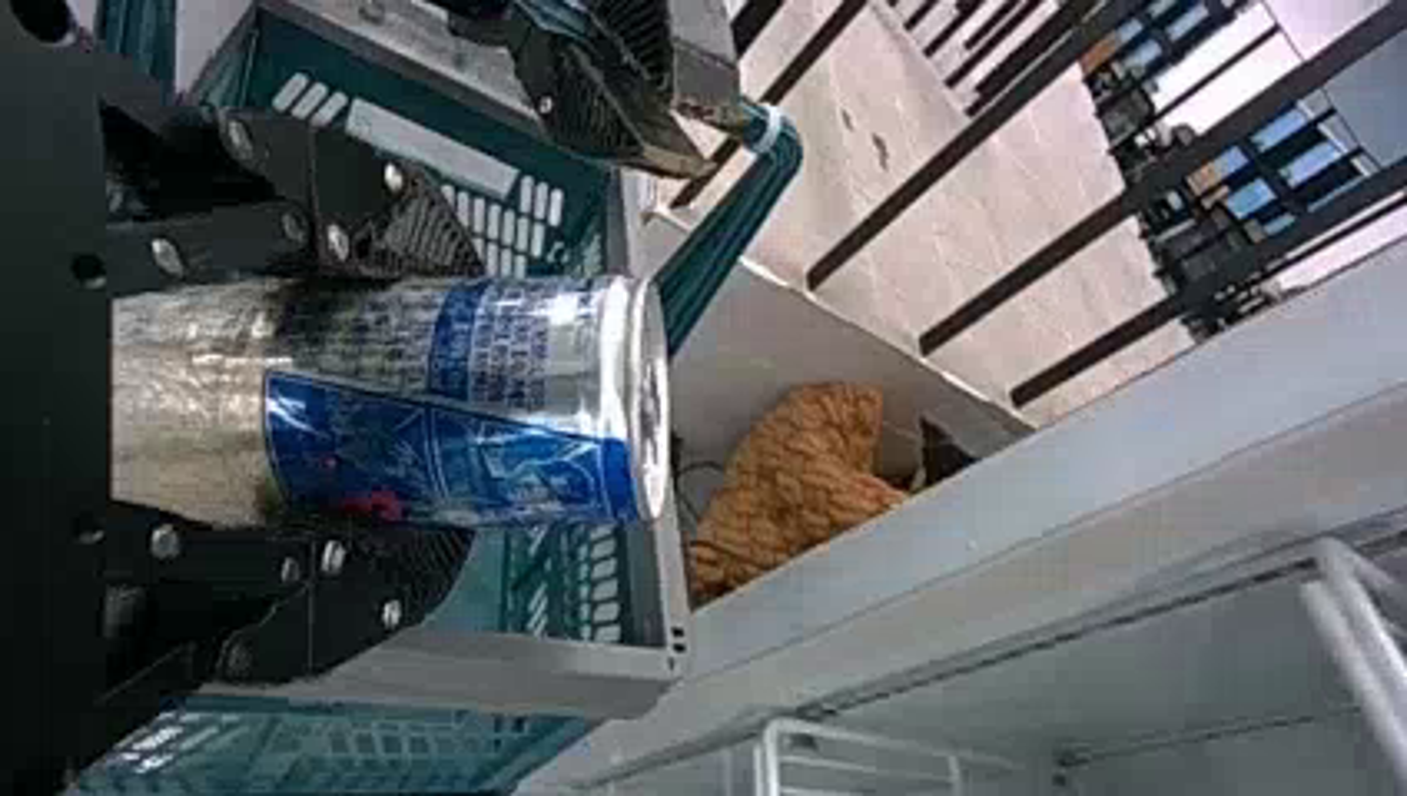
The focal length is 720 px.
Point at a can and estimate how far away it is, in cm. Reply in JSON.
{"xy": [443, 402], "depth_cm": 13.4}
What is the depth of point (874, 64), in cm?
201.0
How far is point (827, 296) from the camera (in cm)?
120.3
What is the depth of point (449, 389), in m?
0.13
